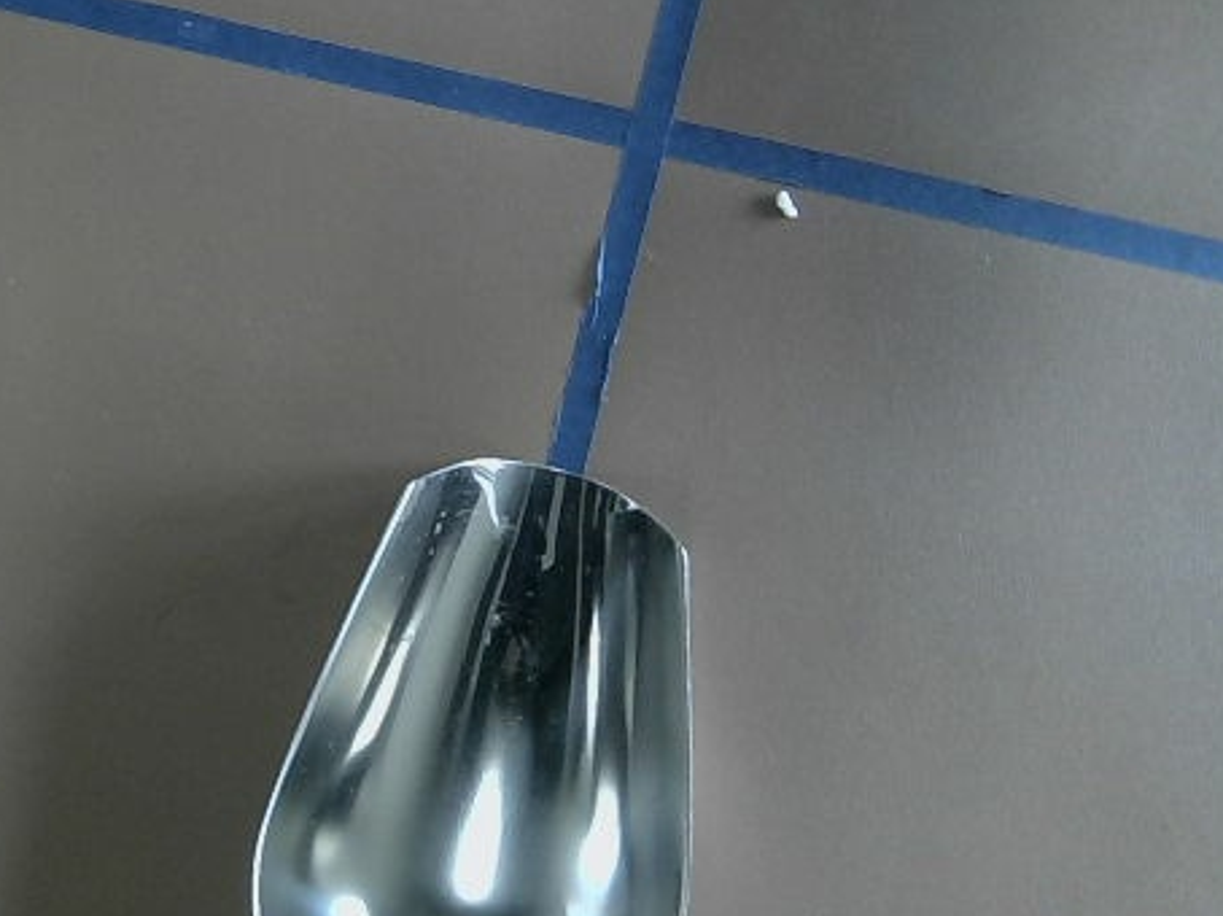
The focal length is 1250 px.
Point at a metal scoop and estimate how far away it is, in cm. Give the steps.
Position in the image: (470, 882)
Edge pixels: (273, 798), (688, 798)
Size in pixels = 688 − 273 = 415 px
Physical size ≈ 9.9 cm
Distance from the camera = focal length × physical size / size in pixels = 1250 × 9.9 / 415 = 29.8 cm
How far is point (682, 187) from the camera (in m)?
0.318
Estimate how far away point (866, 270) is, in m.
0.315
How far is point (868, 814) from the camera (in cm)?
31.4
